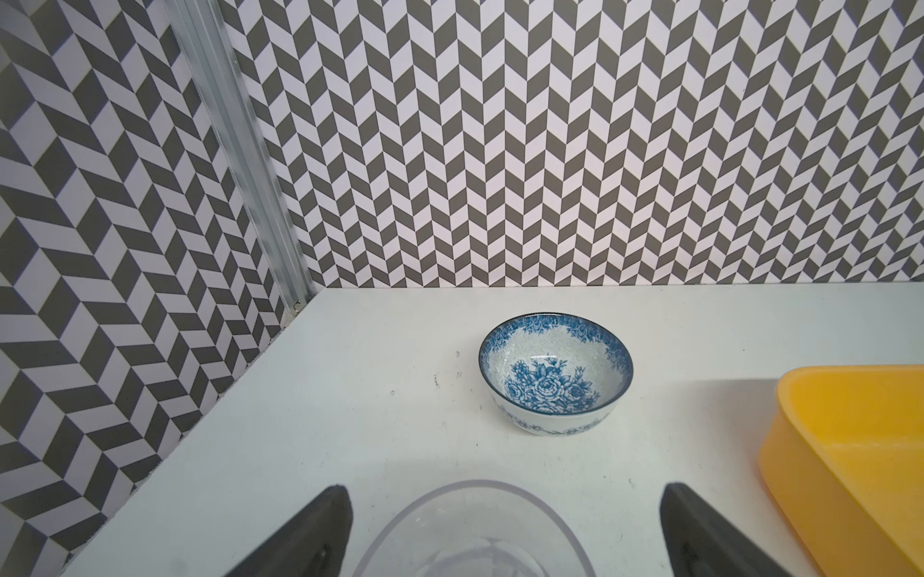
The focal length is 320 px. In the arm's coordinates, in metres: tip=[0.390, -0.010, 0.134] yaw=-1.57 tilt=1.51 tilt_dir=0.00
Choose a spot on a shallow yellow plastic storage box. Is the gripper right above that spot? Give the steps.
Shallow yellow plastic storage box: pixel (842, 451)
Where the gripper would land: below the image
Error right in the image ≈ 0.260 m
Error up in the image ≈ 0.089 m
Image right, in the arm's axes = (cos(yaw), sin(yaw)) = (cos(-1.57), sin(-1.57)) = (0.001, -1.000)
Image up, in the arm's axes = (-sin(yaw), cos(yaw)) = (1.000, 0.001)
Move = error right × image right + error up × image up = 0.260 × (0.001, -1.000) + 0.089 × (1.000, 0.001) = (0.089, -0.260) m
Goal = tip + move = (0.390, -0.010) + (0.089, -0.260) = (0.479, -0.270) m
Length of the move = √(0.089² + (-0.260)²) = 0.275 m
Lined up (within 0.02 m)? 0.275 ≥ 0.02, so no
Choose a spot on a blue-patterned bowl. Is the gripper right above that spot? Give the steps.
Blue-patterned bowl: pixel (556, 365)
Where the gripper would land: below the image
Error right in the image ≈ 0.077 m
Error up in the image ≈ 0.183 m
Image right, in the arm's axes = (cos(yaw), sin(yaw)) = (cos(-1.57), sin(-1.57)) = (0.001, -1.000)
Image up, in the arm's axes = (-sin(yaw), cos(yaw)) = (1.000, 0.001)
Move = error right × image right + error up × image up = 0.077 × (0.001, -1.000) + 0.183 × (1.000, 0.001) = (0.183, -0.077) m
Goal = tip + move = (0.390, -0.010) + (0.183, -0.077) = (0.573, -0.087) m
Length of the move = √(0.183² + (-0.077)²) = 0.199 m
Lined up (within 0.02 m)? 0.199 ≥ 0.02, so no
